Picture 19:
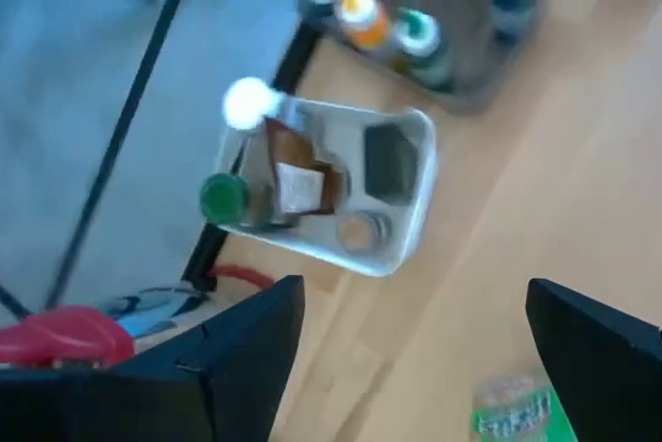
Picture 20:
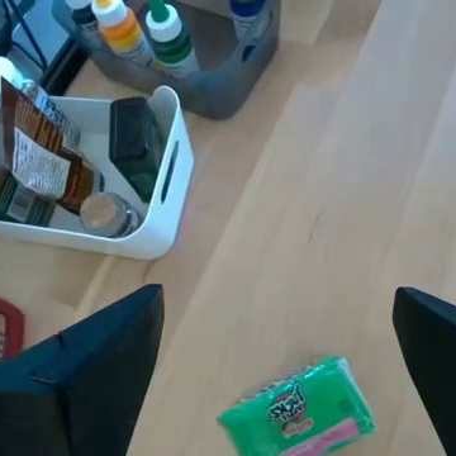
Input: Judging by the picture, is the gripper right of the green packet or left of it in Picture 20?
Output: Left.
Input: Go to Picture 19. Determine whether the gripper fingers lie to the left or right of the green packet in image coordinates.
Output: Left.
